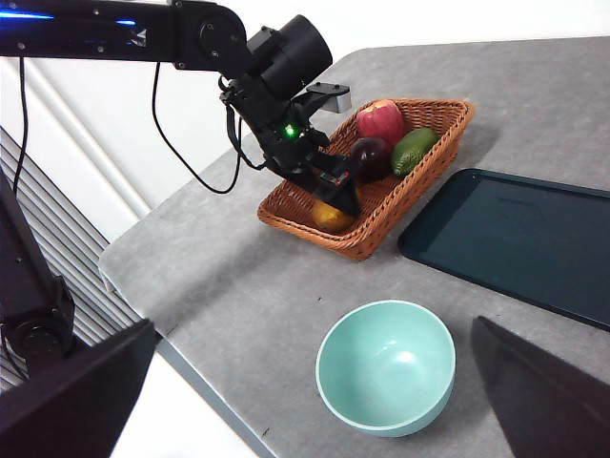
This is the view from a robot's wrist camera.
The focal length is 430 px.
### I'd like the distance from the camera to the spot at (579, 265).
41.5 centimetres

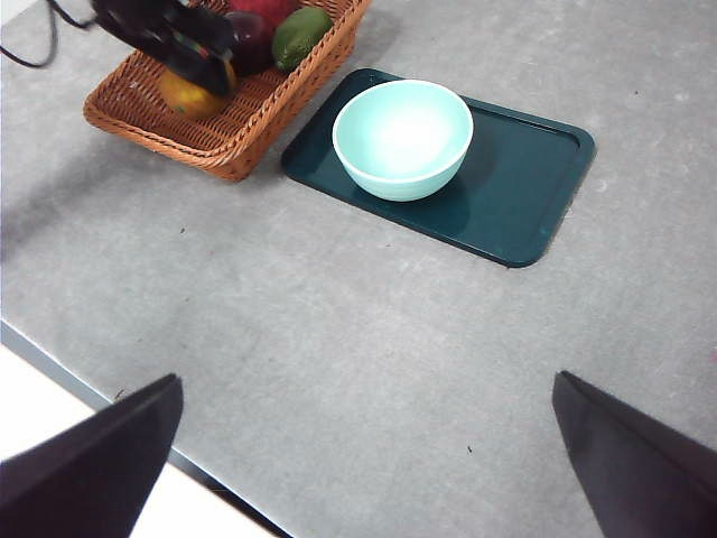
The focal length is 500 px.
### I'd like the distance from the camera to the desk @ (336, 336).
40.5 centimetres

